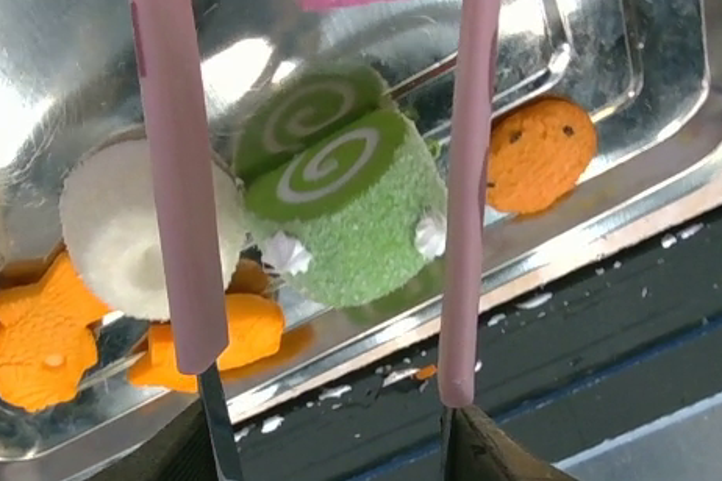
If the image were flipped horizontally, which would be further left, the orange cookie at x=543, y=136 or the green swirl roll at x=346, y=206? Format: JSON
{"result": "the orange cookie"}
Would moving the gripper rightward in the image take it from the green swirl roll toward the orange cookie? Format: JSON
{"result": "yes"}
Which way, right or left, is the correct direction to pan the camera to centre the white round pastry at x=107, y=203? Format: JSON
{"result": "left"}
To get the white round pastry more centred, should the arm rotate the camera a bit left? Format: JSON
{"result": "yes"}
